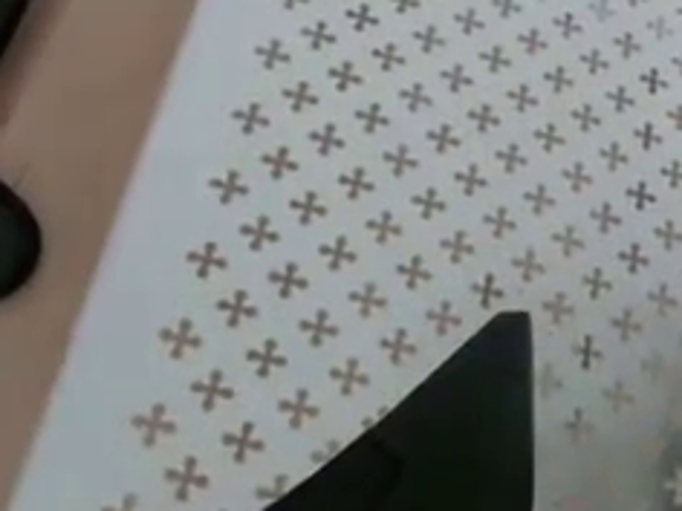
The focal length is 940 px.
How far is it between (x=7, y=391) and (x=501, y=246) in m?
0.193

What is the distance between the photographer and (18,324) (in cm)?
34.0

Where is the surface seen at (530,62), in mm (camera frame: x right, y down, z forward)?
(45, -46, 219)

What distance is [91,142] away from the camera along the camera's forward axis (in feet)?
1.189

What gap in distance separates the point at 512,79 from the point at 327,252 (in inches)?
2.40

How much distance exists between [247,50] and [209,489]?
9.1 centimetres

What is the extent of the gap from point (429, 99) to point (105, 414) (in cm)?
9.2

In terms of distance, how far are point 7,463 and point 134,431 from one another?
0.524ft

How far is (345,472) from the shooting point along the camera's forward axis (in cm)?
7.1

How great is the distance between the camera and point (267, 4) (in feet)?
0.705

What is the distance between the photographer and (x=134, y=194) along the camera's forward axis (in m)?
0.197

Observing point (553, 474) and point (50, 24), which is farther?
point (50, 24)

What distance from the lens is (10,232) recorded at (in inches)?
13.42

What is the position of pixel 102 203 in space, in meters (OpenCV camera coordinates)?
(-0.080, -0.019, 0.356)

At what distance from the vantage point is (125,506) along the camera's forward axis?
0.179 metres

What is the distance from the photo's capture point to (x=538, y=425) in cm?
19.1

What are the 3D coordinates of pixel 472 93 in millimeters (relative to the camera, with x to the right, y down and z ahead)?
(30, -37, 215)

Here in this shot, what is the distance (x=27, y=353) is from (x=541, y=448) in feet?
0.661

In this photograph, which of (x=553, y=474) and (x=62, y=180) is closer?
(x=553, y=474)

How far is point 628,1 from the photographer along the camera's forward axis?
0.751ft
